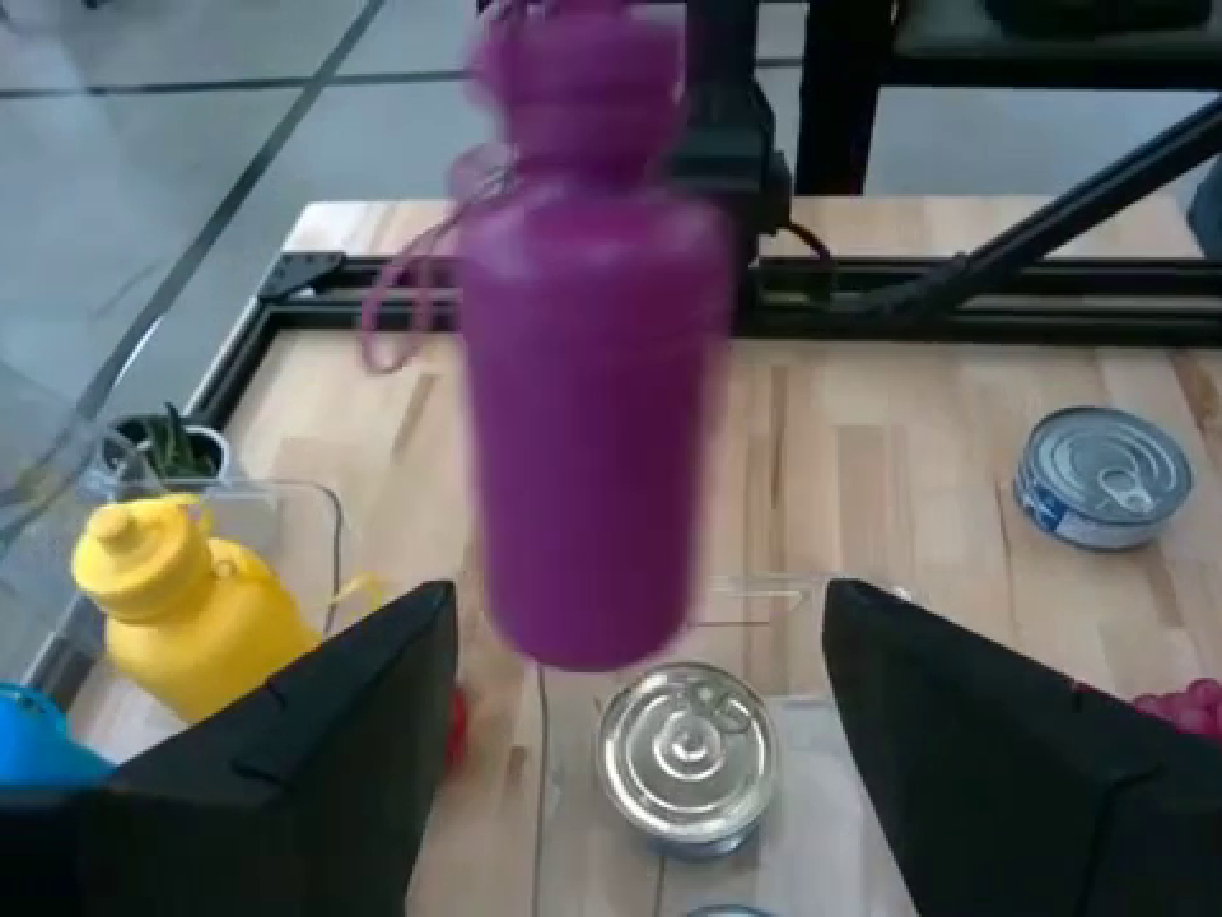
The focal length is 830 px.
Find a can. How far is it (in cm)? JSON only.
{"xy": [686, 752], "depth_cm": 38.3}
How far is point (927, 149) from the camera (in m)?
2.025
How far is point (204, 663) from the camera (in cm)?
34.5
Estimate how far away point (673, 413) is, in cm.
20.9
